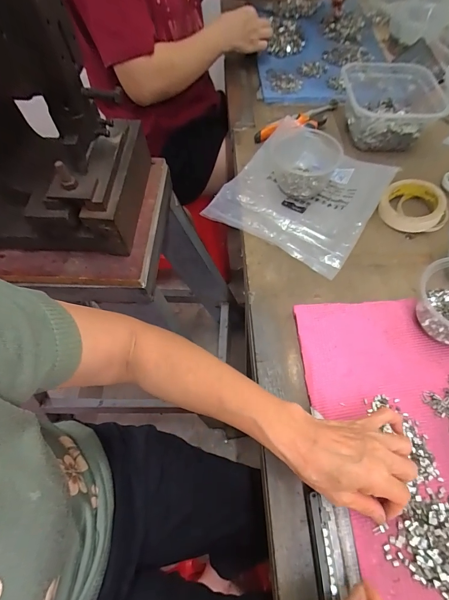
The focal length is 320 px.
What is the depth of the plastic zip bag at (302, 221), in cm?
53.0
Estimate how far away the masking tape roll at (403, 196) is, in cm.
53.1
